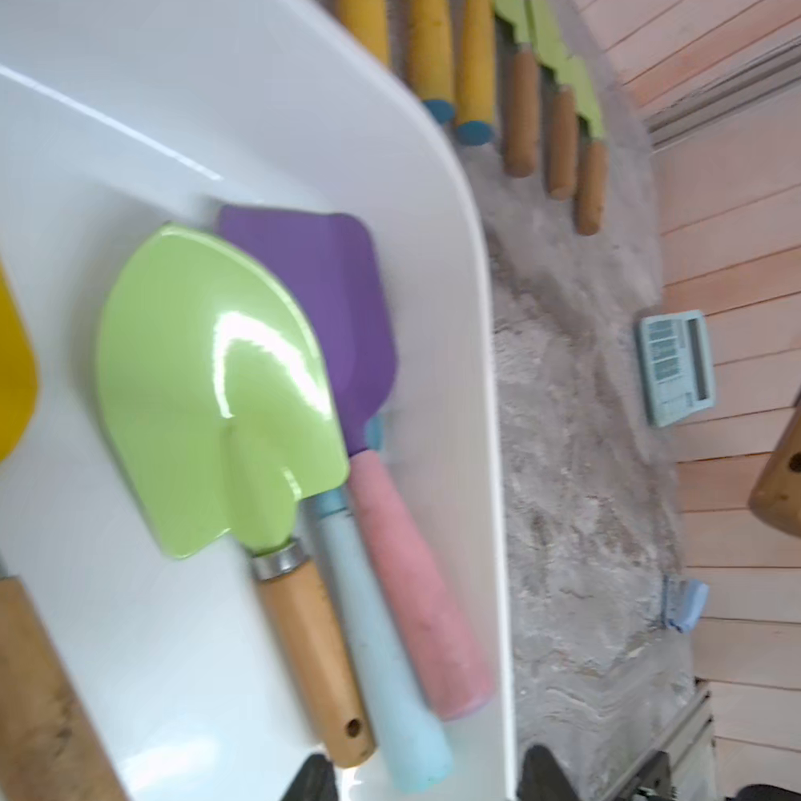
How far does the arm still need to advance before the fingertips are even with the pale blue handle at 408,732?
2.9 in
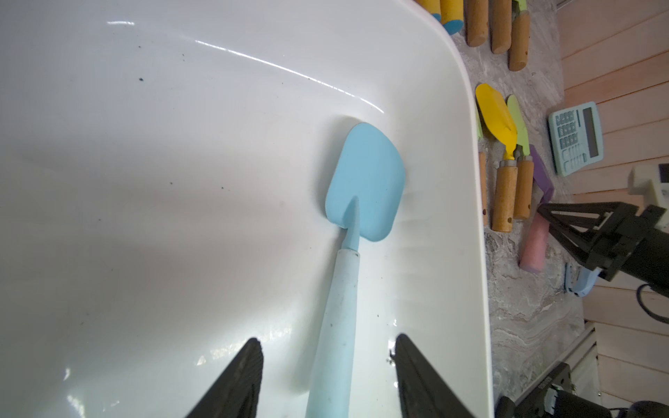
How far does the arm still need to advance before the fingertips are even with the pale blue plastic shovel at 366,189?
4.3 in
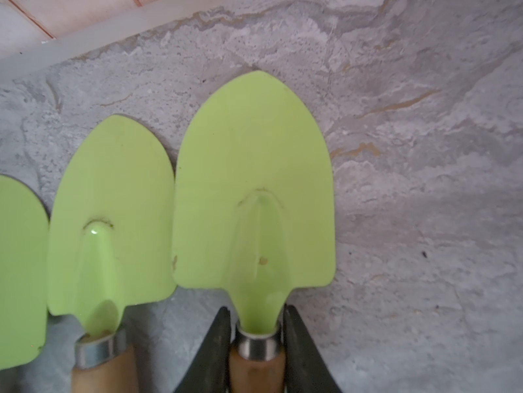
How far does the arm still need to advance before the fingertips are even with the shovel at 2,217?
1.5 in
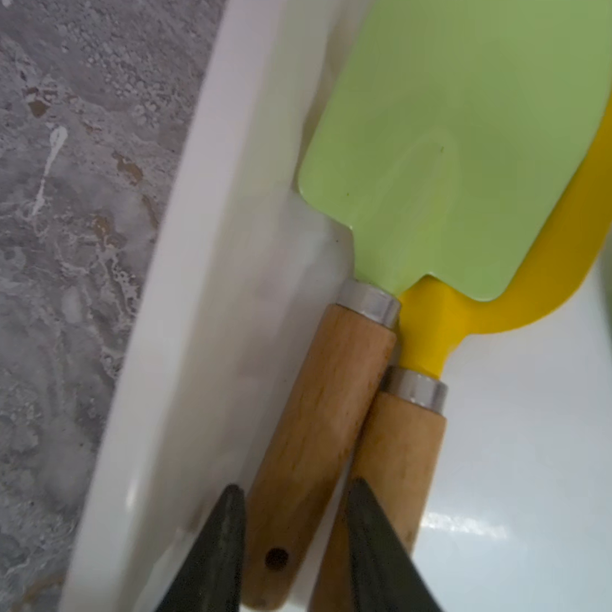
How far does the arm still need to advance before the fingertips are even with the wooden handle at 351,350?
0.8 in
